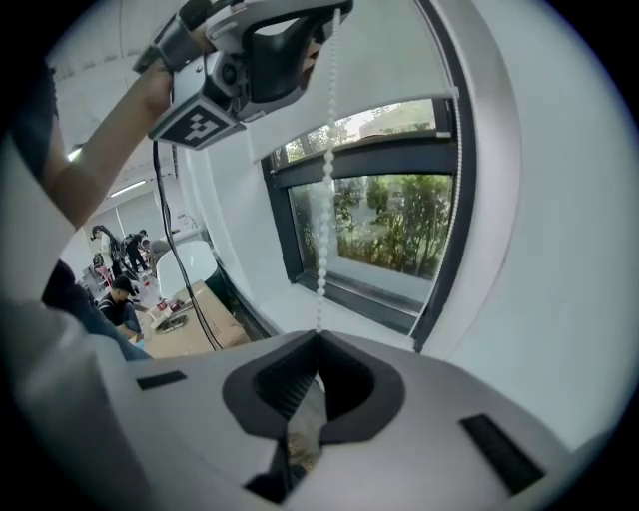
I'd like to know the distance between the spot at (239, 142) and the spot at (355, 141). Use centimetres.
The distance is about 51.8 cm.

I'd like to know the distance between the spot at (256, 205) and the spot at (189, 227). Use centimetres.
The distance is about 216.0 cm.

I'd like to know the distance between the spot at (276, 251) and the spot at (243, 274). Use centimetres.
The distance is about 21.6 cm.

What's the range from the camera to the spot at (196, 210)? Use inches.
It's about 76.2 in away.

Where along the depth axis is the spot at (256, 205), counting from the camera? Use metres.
It's roughly 0.663 m from the lens.

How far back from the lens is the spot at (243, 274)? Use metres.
That's 0.722 m.

